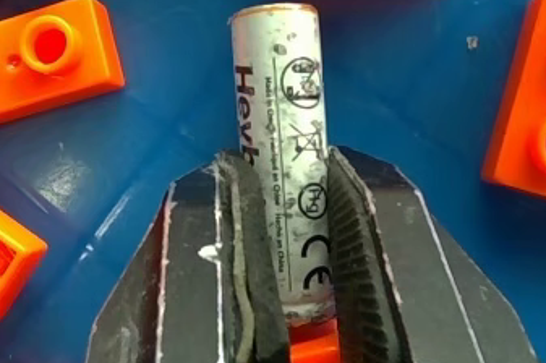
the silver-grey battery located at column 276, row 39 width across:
1.0 cm
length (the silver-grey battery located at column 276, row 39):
4.6 cm
